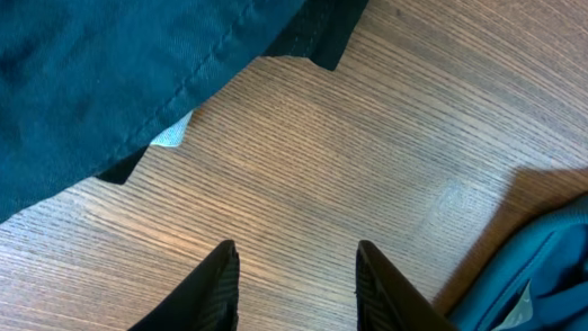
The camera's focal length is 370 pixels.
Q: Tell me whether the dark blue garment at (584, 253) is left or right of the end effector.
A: Right
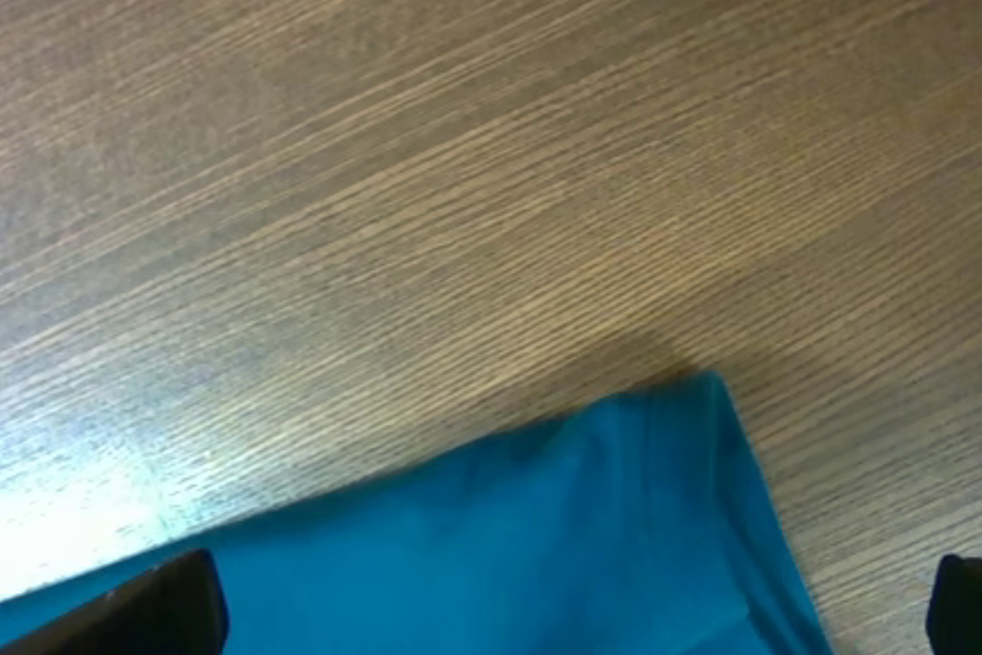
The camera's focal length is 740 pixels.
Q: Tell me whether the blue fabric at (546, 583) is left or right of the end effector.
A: Left
